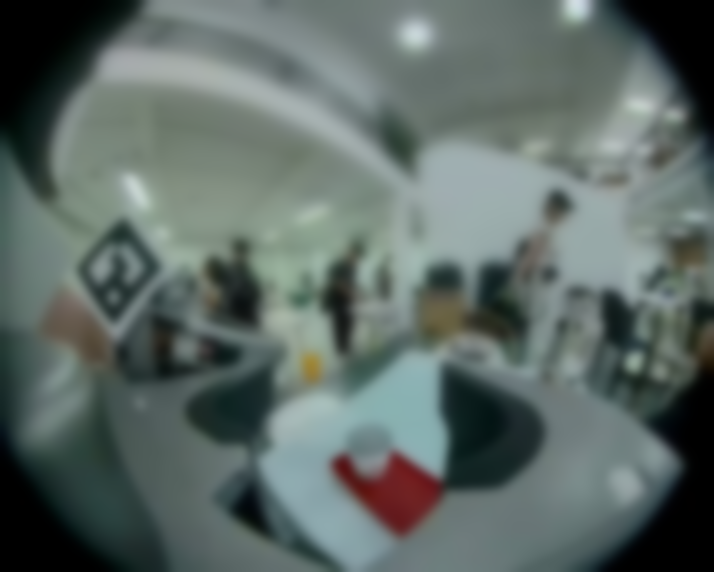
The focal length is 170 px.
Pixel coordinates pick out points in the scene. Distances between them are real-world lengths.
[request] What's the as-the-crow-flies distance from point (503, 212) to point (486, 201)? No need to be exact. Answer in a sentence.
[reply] The real-world distance between point (503, 212) and point (486, 201) is approximately 1 ft.
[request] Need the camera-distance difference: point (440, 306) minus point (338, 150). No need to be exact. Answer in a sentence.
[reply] Point (440, 306) is farther from the camera than point (338, 150) by 2 ft.
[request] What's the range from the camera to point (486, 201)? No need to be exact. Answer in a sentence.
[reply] From the viewpoint of this photo, point (486, 201) is 8 ft away.
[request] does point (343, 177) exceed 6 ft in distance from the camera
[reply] yes
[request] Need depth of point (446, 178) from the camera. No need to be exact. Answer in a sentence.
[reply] The depth at point (446, 178) is 9 ft.
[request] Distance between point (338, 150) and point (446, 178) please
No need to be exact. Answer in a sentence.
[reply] Measured in 3D, the distance from point (338, 150) to point (446, 178) is 8 ft.
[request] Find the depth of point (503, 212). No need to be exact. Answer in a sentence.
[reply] Point (503, 212) is at a depth of 7 ft.
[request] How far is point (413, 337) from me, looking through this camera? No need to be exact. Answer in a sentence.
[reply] Seen from the camera, point (413, 337) lies at a depth of 7 ft.
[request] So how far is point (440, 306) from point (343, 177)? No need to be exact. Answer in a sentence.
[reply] The Euclidean distance from point (440, 306) to point (343, 177) measures 8 ft.
